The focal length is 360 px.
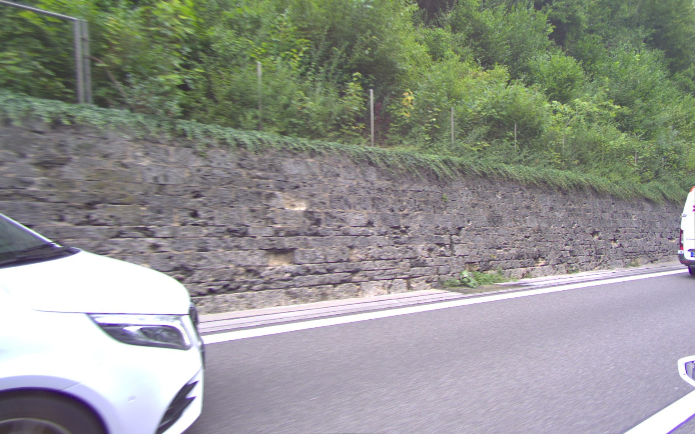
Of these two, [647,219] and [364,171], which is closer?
[364,171]

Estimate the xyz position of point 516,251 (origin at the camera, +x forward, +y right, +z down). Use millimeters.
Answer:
(9272, 4329, 789)

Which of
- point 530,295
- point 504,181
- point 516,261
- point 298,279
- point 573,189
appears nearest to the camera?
point 298,279

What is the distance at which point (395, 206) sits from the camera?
7.59 metres

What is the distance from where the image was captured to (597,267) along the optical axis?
35.2ft

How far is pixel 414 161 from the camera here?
8.11m

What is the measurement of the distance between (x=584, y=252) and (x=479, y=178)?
458 cm

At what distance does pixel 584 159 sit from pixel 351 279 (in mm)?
10771

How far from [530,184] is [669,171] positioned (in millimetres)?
9525

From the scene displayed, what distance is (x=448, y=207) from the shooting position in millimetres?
8390

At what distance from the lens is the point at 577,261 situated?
10.6 meters

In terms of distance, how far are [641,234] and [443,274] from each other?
10.2m

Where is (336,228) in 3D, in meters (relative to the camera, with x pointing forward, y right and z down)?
(6.72, -0.26, 0.16)

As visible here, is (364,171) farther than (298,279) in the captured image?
Yes

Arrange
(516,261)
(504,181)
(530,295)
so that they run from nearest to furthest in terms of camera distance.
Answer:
(530,295), (516,261), (504,181)

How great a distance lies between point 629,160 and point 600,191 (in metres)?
3.69

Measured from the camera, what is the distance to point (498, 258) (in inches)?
347

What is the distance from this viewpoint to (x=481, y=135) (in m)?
10.4

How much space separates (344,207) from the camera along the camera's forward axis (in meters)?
6.95

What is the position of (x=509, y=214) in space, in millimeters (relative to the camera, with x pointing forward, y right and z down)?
(9498, 4242, -133)

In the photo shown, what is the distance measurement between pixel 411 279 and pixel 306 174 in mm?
2956

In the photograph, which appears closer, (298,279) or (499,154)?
(298,279)

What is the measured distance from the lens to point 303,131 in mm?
7469
